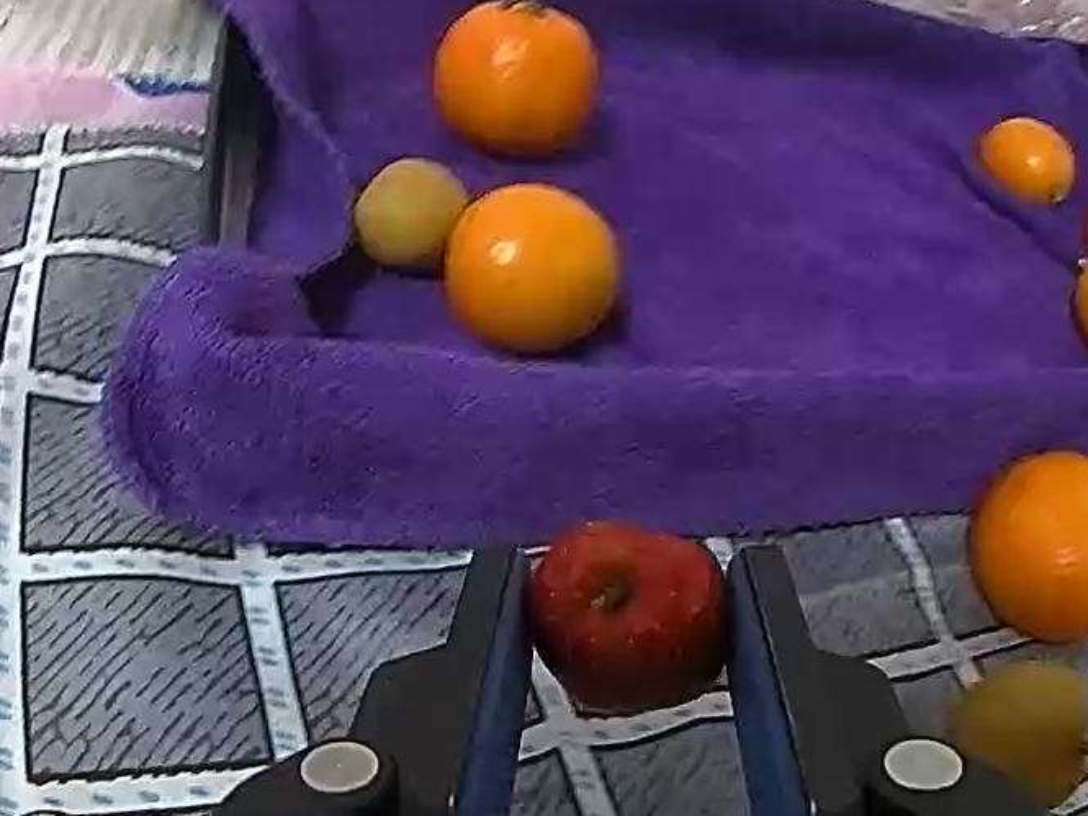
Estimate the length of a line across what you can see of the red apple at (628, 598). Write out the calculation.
True size ≈ 2.2 cm
Opposite edges: (628, 527), (628, 713)
Apparent size = 713 − 527 = 186 px
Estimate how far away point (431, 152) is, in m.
0.252
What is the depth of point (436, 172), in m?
0.211
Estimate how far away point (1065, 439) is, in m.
0.203
